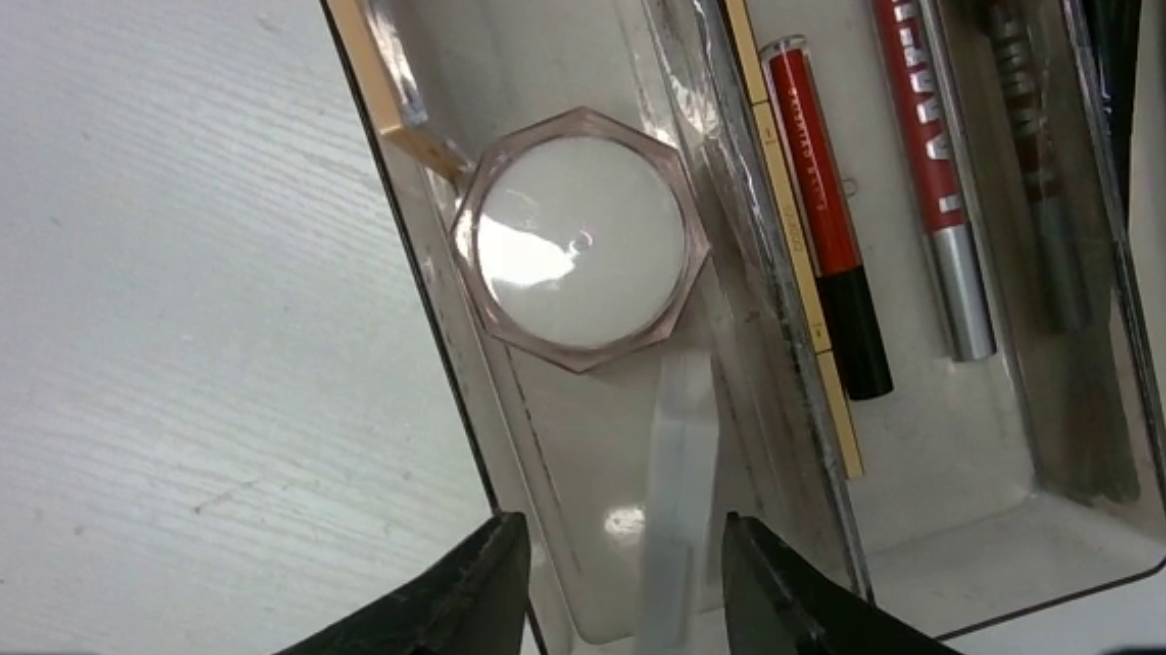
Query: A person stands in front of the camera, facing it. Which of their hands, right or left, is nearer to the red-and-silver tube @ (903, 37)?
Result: left
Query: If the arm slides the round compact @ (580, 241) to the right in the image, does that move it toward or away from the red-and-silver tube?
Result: toward
